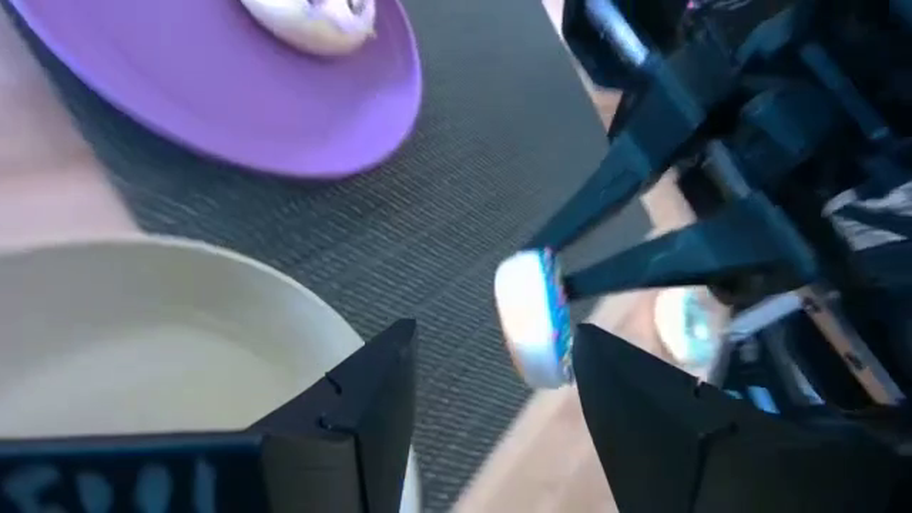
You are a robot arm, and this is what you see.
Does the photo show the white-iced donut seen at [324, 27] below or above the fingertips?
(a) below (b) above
b
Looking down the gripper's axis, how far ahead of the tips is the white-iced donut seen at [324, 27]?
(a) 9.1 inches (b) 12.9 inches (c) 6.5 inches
c
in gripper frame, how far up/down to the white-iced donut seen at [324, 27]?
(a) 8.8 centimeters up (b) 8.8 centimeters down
a
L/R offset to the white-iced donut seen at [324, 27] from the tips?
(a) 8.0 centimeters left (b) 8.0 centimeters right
a
